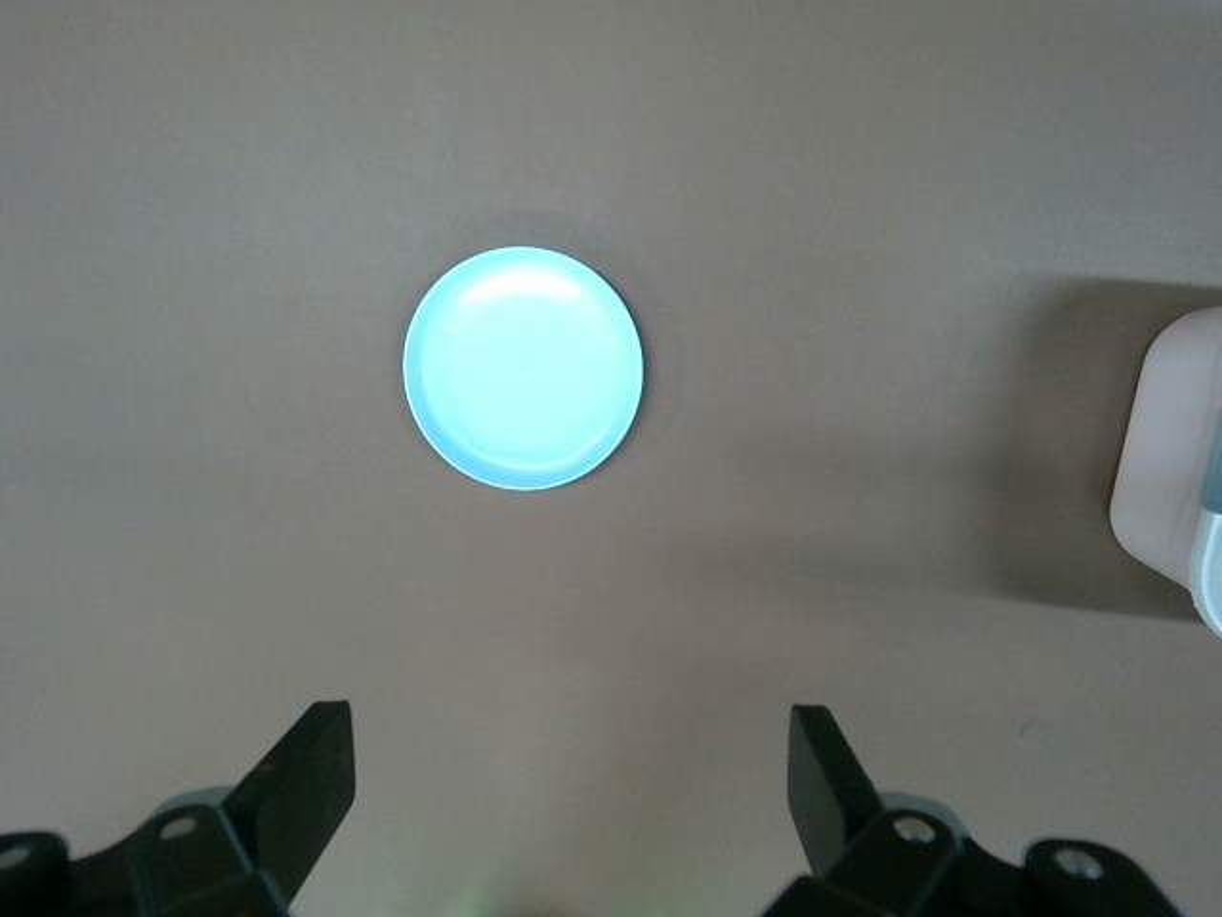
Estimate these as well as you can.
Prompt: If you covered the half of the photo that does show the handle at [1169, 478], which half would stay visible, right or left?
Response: Left.

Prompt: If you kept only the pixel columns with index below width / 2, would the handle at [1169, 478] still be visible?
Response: No.

